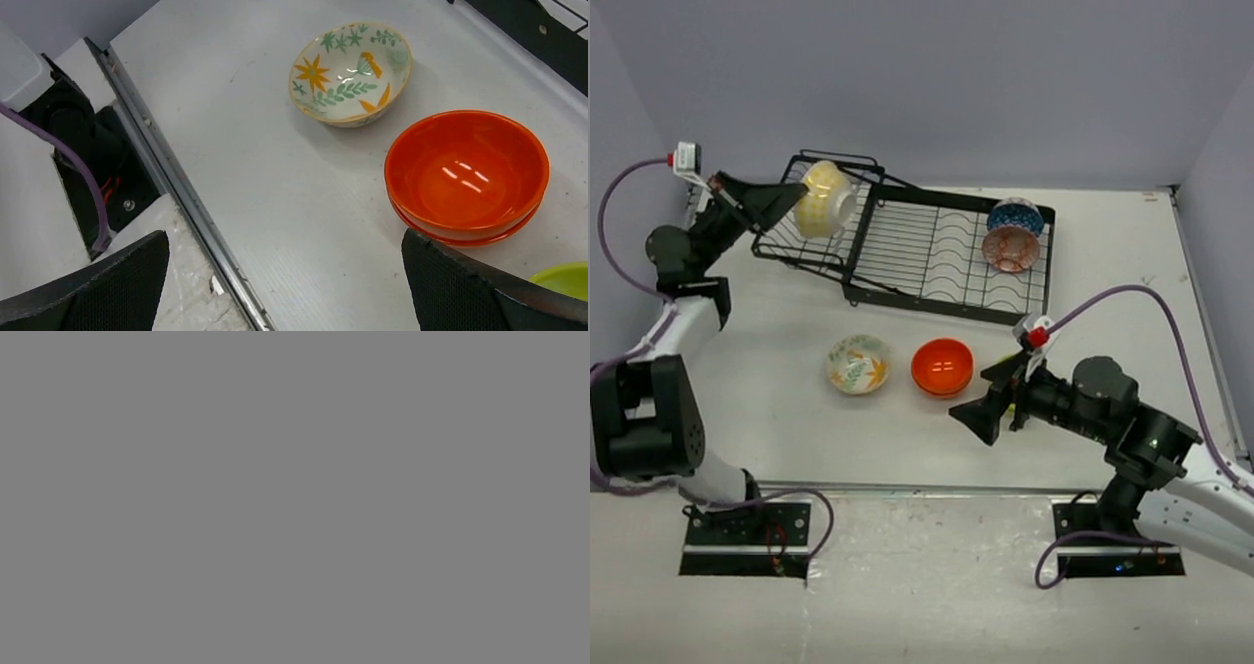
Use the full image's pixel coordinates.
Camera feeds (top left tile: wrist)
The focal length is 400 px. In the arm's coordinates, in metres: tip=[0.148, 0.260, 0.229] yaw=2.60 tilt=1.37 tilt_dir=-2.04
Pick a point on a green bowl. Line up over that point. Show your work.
Green bowl: at (571, 282)
Spot straight below the gripper: (379, 314)
Gap right in the picture ≈ 0.129 m
Gap up in the picture ≈ 0.003 m
Picture right, in the arm's axes = (cos(yaw), sin(yaw)) = (cos(2.60), sin(2.60)) = (-0.857, 0.516)
Picture up, in the arm's axes = (-sin(yaw), cos(yaw)) = (-0.516, -0.857)
Move = gap right × picture right + gap up × picture up = 0.129 × (-0.857, 0.516) + 0.003 × (-0.516, -0.857) = (-0.112, 0.064) m
Goal = tip + move = (0.148, 0.260) + (-0.112, 0.064) = (0.036, 0.324) m
Distance to move = √((-0.112)² + 0.064²) = 0.129 m
Lined up already (within 0.02 m)? 0.129 ≥ 0.02, so no
